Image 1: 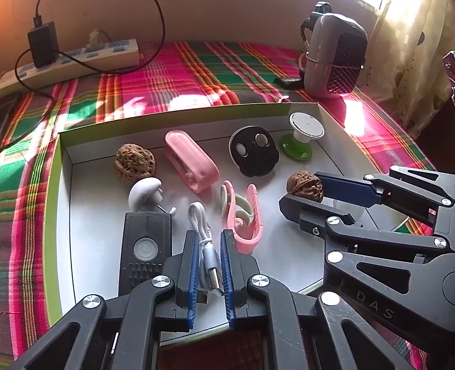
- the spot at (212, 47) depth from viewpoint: 37.5 cm
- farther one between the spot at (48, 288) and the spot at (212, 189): the spot at (212, 189)
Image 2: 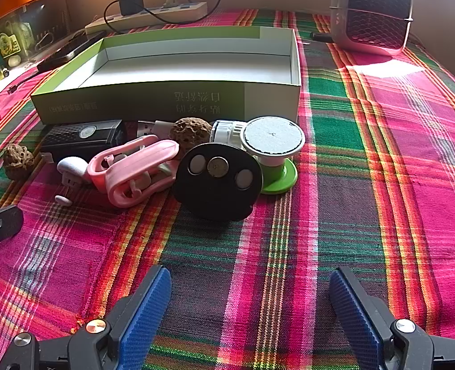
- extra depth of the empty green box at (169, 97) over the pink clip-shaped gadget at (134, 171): 4.9 cm
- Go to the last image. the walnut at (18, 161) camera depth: 16.8 cm
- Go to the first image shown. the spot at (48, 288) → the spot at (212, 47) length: 43.7 cm
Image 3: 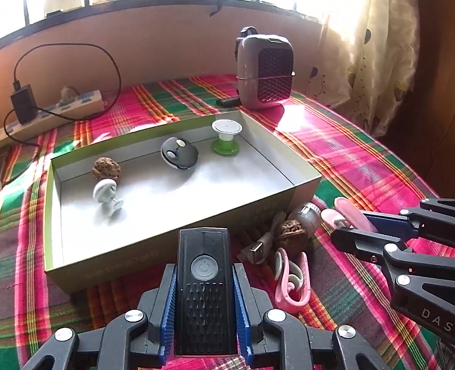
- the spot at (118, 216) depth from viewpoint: 19.5 cm
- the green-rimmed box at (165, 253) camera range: 15.9 cm
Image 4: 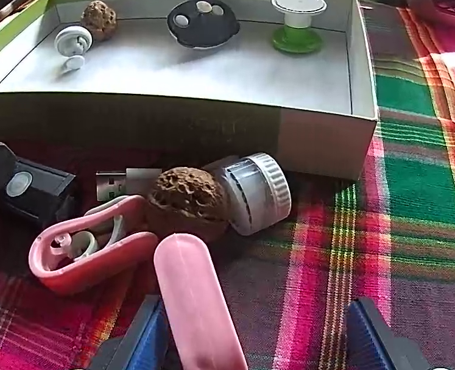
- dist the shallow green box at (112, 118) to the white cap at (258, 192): 7.6 cm
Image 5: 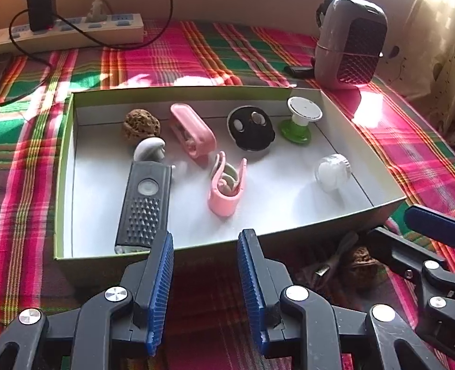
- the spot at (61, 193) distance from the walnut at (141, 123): 8.2 cm
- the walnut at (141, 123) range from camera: 20.2 cm
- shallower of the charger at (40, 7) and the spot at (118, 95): the spot at (118, 95)
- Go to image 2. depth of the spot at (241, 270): 12.5 cm
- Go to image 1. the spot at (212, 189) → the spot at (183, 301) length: 10.2 cm
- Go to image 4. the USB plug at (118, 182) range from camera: 14.3 cm
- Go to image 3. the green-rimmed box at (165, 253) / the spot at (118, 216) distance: 6.8 cm
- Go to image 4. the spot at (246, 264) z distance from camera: 13.7 cm
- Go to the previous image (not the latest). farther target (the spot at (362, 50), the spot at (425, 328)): the spot at (362, 50)
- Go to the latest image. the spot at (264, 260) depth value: 9.9 cm
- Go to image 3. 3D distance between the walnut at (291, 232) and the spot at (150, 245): 10.4 cm
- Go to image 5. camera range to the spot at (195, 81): 30.8 cm
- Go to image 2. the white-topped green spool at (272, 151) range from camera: 13.3 cm
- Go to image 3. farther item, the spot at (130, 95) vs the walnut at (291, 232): the spot at (130, 95)
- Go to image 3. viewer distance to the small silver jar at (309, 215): 18.5 cm
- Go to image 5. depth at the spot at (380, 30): 32.1 cm
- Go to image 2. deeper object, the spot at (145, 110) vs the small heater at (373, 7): the small heater at (373, 7)
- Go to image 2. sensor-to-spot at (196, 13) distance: 43.3 cm
